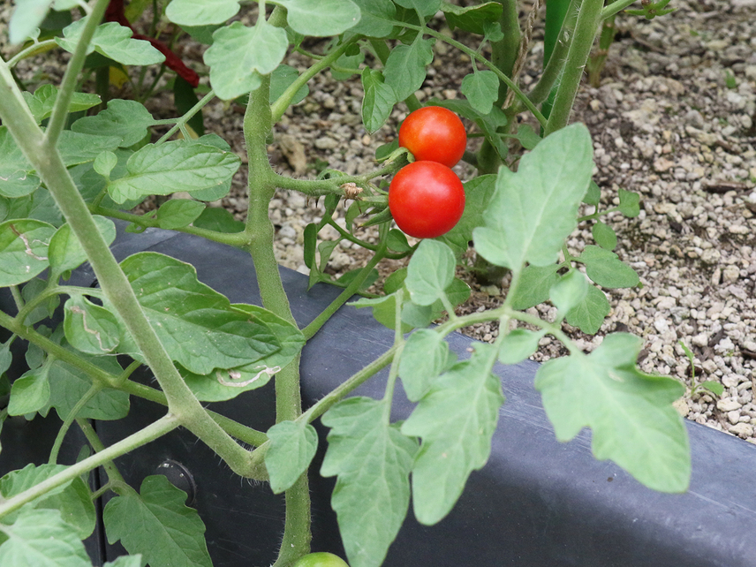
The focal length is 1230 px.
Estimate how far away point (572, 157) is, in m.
0.353
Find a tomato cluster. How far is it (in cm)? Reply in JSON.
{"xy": [429, 174], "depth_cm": 43.0}
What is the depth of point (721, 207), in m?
0.609
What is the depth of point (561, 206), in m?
0.348
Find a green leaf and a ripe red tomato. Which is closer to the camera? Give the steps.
Green leaf: pixel (452, 432), depth ≈ 32.2 cm
Ripe red tomato: pixel (426, 199), depth ≈ 42.7 cm
Compare the depths: 32.2 < 42.7
Closer: green leaf
